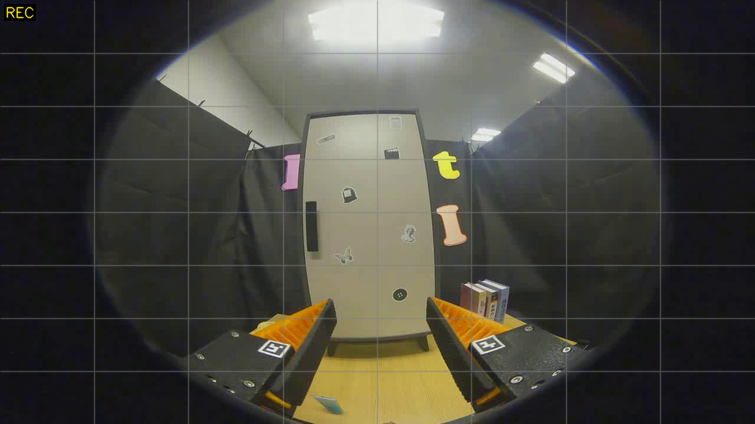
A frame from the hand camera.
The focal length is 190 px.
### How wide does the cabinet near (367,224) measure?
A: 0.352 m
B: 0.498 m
A

